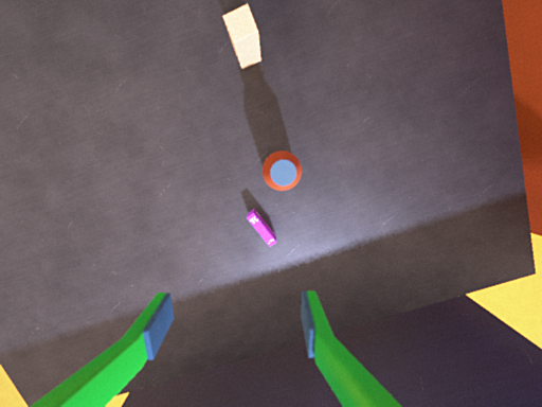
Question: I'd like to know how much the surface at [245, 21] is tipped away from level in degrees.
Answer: 0

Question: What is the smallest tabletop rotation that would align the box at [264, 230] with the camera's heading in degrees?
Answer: 36

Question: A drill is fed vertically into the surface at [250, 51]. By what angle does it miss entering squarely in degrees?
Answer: 90

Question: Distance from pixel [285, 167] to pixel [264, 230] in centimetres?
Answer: 13.6

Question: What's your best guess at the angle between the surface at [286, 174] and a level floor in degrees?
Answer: 0

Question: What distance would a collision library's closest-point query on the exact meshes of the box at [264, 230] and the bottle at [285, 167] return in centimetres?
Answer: 5.4

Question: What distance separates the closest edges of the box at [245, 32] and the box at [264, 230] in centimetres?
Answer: 21.5

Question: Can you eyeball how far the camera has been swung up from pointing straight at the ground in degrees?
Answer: 11

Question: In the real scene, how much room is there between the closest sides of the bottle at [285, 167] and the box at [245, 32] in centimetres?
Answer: 13.2

